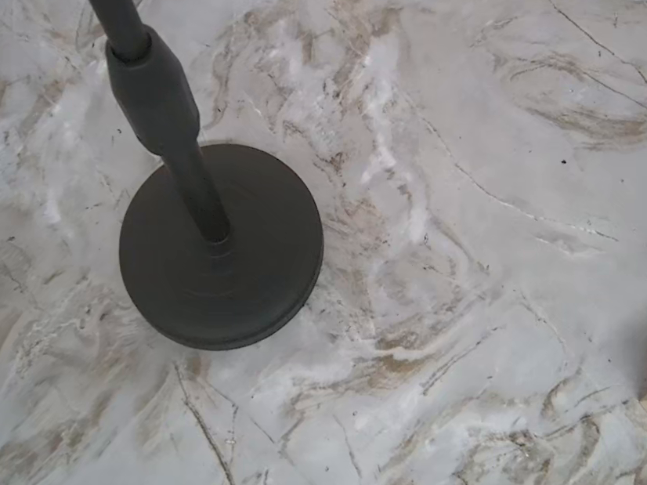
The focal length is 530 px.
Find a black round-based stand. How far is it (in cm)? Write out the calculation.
Pixel: (216, 294)
Endpoints: (129, 292), (315, 204)
Size in pixels = √((315 - 129)² + (292 - 204)²) = 206 px
Actual size ≈ 10.9 cm
Depth = focal length × actual size / size in pixels = 530 × 10.9 / 206 = 28.0 cm
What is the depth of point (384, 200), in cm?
31.1
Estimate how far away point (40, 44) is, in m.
0.352
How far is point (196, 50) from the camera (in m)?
0.349
